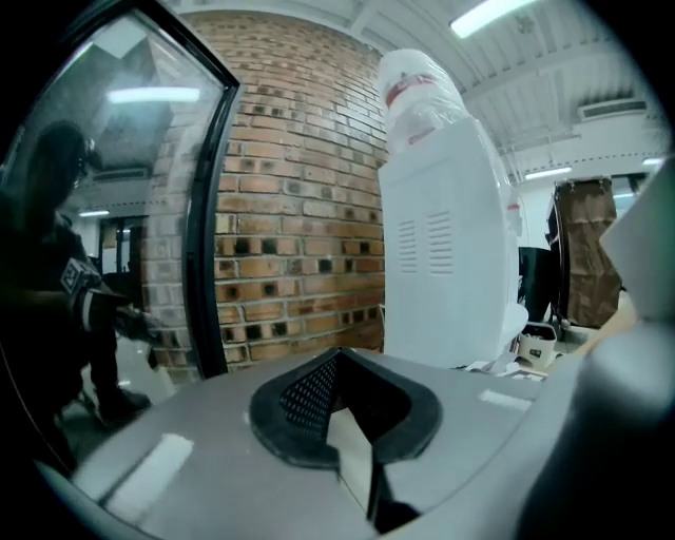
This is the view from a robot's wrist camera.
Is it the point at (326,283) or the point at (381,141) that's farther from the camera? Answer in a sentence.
My answer is the point at (381,141).
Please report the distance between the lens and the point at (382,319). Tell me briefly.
Somewhere near 59.7 centimeters.
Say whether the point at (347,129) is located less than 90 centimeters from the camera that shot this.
Yes
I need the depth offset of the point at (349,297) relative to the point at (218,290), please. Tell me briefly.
17.1 centimeters more distance.
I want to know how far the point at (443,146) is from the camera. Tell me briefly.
22.6 centimeters from the camera.
